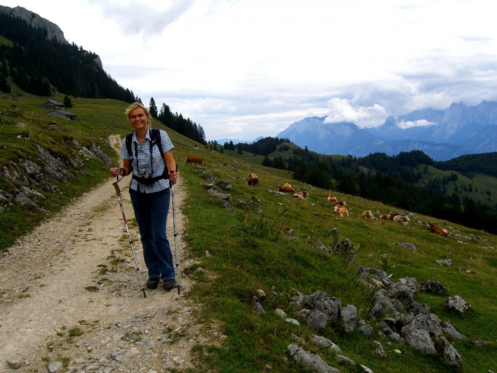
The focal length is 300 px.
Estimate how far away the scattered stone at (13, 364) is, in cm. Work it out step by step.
Endpoints: (7, 365), (21, 363)
Real span ≈ 20.7 cm
Span in the image = √((21 − 7)² + (365 − 363)²) = 14 px
Depth = focal length × real span / span in the image = 300 × 20.7 / 14 = 443.6 cm
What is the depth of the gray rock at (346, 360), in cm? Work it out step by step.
Endpoints: (336, 357), (356, 363)
Real span ≈ 39.6 cm
Span in the image = √((356 − 336)² + (363 − 357)²) = 21 px
Depth = focal length × real span / span in the image = 300 × 39.6 / 21 = 565.7 cm
